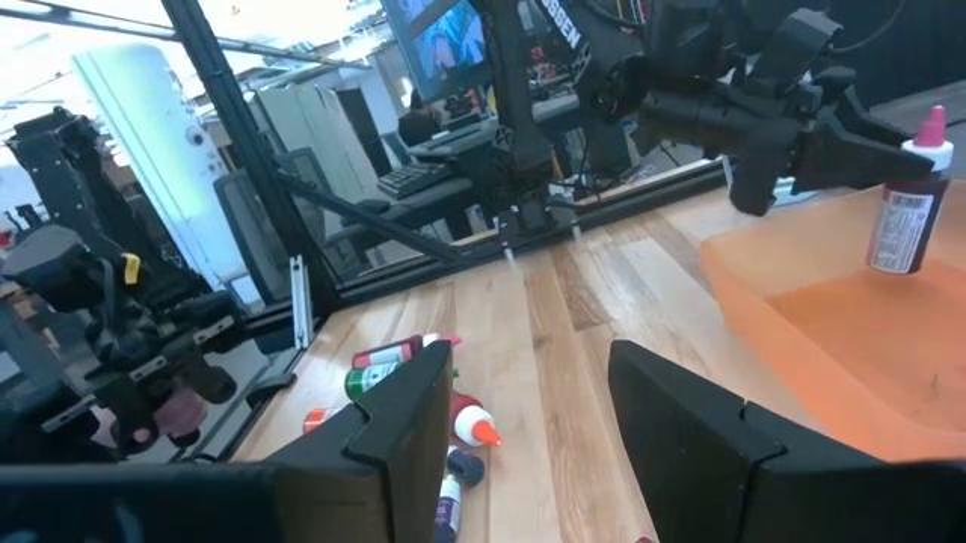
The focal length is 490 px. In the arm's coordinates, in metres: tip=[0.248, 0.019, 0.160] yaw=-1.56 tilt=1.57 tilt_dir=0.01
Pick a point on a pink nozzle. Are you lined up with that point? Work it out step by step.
Pink nozzle: pixel (930, 138)
Spot straight below the gripper: below the image
Gap right in the image ≈ 0.288 m
Gap up in the image ≈ 0.248 m
Image right, in the arm's axes = (cos(yaw), sin(yaw)) = (cos(-1.56), sin(-1.56)) = (0.011, -1.000)
Image up, in the arm's axes = (-sin(yaw), cos(yaw)) = (1.000, 0.011)
Move = gap right × image right + gap up × image up = 0.288 × (0.011, -1.000) + 0.248 × (1.000, 0.011) = (0.251, -0.285) m
Target = tip + move = (0.248, 0.019) + (0.251, -0.285) = (0.499, -0.266) m
Distance to move = √(0.251² + (-0.285)²) = 0.380 m
Lined up (within 0.02 m)? 0.380 ≥ 0.02, so no
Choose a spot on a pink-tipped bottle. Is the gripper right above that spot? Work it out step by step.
Pink-tipped bottle: pixel (913, 195)
Spot straight below the gripper: below the image
Gap right in the image ≈ 0.273 m
Gap up in the image ≈ 0.241 m
Image right, in the arm's axes = (cos(yaw), sin(yaw)) = (cos(-1.56), sin(-1.56)) = (0.011, -1.000)
Image up, in the arm's axes = (-sin(yaw), cos(yaw)) = (1.000, 0.011)
Move = gap right × image right + gap up × image up = 0.273 × (0.011, -1.000) + 0.241 × (1.000, 0.011) = (0.244, -0.270) m
Target = tip + move = (0.248, 0.019) + (0.244, -0.270) = (0.492, -0.251) m
Distance to move = √(0.244² + (-0.270)²) = 0.364 m
Lined up (within 0.02 m)? 0.364 ≥ 0.02, so no
